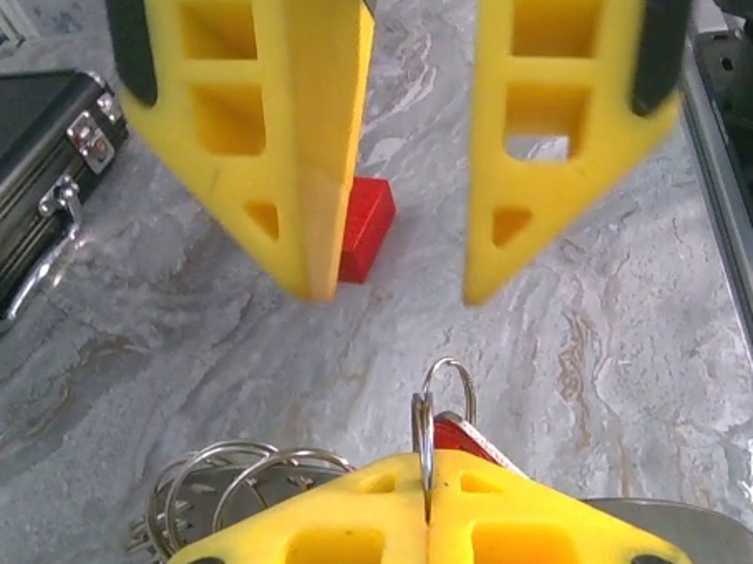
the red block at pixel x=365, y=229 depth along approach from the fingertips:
27.6 cm
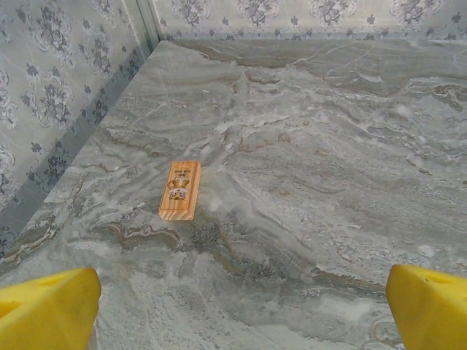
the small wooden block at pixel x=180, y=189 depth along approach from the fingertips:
16.6 cm
